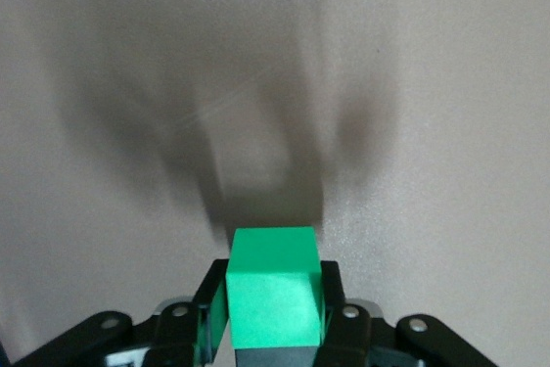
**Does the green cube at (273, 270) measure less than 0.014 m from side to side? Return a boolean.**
False

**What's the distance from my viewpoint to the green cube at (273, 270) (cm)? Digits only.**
13.9

